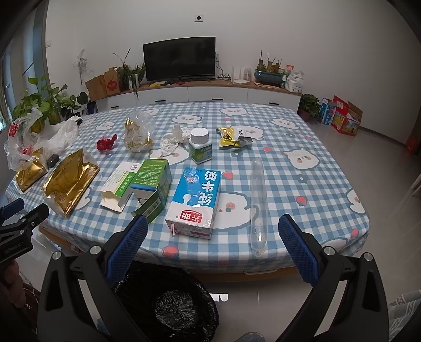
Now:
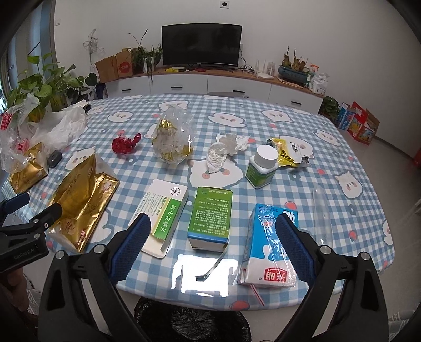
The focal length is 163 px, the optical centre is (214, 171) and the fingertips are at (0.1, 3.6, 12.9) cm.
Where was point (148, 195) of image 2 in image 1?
[115, 171]
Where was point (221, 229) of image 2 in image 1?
[153, 182]
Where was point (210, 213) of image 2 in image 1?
[148, 173]
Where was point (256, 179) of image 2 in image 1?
[195, 155]
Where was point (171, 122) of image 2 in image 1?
[133, 121]
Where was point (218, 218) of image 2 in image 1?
[153, 175]
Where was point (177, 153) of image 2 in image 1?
[141, 144]
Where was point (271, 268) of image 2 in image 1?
[187, 210]
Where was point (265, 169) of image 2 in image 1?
[199, 144]
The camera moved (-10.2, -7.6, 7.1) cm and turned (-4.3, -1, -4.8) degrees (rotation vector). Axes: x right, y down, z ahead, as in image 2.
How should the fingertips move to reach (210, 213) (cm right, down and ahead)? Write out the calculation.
Match in image 1: (148, 173)
Lens distortion: too large to triangulate
Depth by eye ~ 19.1 cm
Right of the camera ~ -0.5 cm
Down from the camera ~ 5.1 cm
From the fingertips = (right, down, depth) - fingertips = (-0.5, 5.1, 19.1) - (0.1, 3.6, 12.9) = (-0.6, 1.5, 6.2) cm
Between the fingers? no
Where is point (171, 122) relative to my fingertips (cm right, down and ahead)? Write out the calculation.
Match in image 1: (133, 121)
Lens distortion: too large to triangulate
Depth by eye ~ 26.5 cm
Right of the camera ~ -7.5 cm
Down from the camera ~ -8.5 cm
From the fingertips = (right, down, depth) - fingertips = (-7.5, -8.5, 26.5) - (0.1, 3.6, 12.9) = (-7.6, -12.1, 13.6) cm
Between the fingers? no
